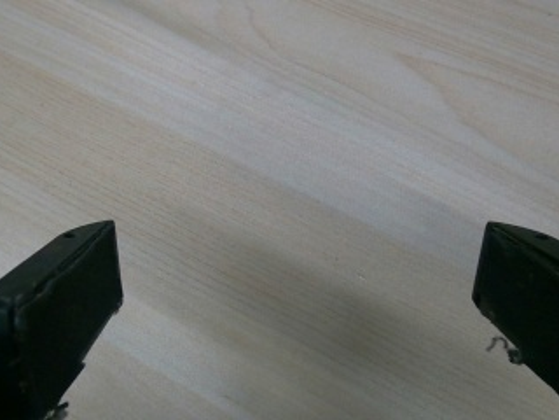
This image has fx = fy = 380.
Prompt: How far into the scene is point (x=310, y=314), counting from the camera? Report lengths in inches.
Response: 5.3 inches.

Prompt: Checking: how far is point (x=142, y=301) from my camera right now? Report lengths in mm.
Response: 138 millimeters.

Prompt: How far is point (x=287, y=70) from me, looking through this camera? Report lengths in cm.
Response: 15.8 centimeters.

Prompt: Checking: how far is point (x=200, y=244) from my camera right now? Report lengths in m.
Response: 0.142 meters.

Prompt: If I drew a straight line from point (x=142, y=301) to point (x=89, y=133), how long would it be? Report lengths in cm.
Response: 7.4 centimeters.

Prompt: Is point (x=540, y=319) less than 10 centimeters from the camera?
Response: Yes.

